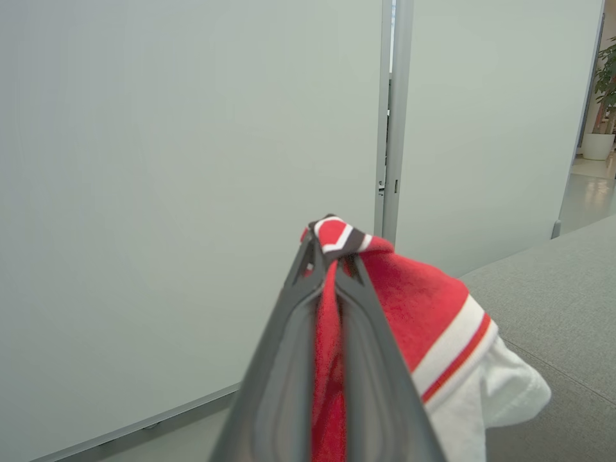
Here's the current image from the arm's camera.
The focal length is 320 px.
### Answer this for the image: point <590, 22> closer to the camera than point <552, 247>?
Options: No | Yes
No

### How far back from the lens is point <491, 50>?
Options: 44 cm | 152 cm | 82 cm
82 cm

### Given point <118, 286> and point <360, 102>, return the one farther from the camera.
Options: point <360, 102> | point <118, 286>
point <360, 102>

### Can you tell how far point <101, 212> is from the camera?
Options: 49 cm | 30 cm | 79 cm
49 cm

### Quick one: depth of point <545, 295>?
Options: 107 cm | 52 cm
52 cm

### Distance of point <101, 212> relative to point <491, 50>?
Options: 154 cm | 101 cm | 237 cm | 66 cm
101 cm

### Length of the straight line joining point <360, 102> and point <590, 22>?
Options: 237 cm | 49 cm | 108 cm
108 cm

